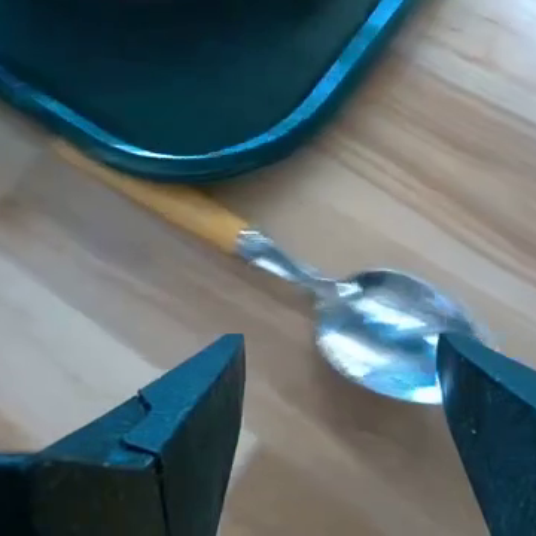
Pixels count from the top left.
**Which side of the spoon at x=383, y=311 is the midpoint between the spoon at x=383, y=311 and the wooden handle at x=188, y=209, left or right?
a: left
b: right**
a

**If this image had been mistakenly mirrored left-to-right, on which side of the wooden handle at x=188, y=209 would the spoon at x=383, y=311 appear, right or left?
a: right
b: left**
b

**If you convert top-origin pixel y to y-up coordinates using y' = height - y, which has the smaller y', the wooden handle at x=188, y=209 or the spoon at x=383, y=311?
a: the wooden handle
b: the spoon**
b

